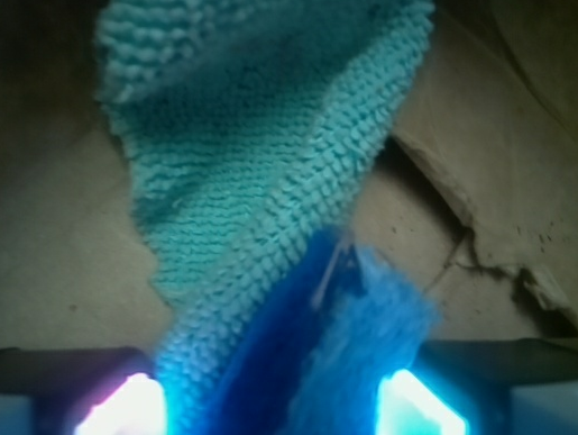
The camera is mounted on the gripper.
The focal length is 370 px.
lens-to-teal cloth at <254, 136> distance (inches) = 3
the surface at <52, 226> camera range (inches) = 3
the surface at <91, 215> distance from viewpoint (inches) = 3
